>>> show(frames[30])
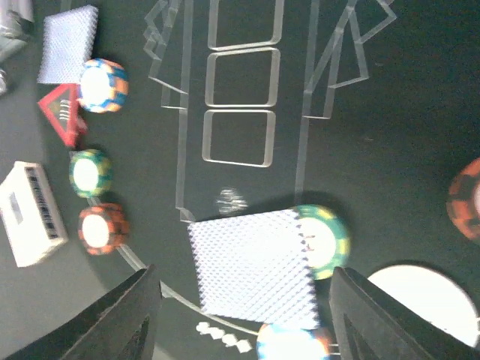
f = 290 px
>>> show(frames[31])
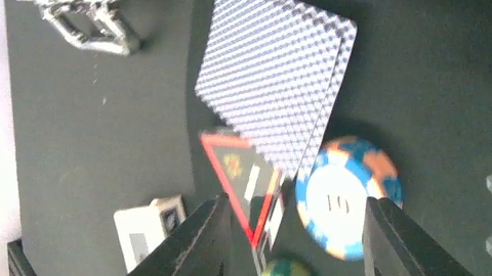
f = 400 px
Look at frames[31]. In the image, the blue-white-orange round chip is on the right.
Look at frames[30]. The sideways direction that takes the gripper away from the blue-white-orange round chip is right.
